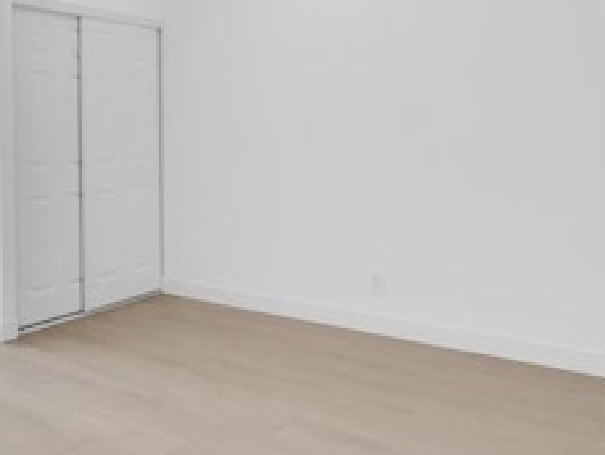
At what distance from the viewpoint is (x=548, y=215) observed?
3.73m

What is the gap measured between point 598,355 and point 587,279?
0.36 m

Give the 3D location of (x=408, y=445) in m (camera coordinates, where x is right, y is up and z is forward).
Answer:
(0.35, -0.80, 2.89)

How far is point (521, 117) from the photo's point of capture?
12.2 feet

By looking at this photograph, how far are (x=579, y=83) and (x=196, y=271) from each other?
8.90 feet

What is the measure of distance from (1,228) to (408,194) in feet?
7.79

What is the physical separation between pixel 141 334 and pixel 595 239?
2.48m

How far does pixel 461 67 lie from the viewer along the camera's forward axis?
3801mm

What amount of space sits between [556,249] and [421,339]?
2.90ft

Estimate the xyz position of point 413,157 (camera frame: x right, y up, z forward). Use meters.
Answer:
(0.58, 0.44, 4.00)

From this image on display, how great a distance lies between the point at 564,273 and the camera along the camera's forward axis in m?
3.75

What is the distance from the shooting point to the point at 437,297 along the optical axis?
4.06 meters

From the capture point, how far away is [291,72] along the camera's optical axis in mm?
4274

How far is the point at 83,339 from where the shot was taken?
153 inches

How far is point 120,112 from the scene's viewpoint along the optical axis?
4.49 meters

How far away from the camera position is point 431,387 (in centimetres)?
351

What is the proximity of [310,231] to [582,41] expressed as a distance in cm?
185

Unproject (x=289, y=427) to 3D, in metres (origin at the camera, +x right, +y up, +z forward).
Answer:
(-0.10, -0.80, 2.97)
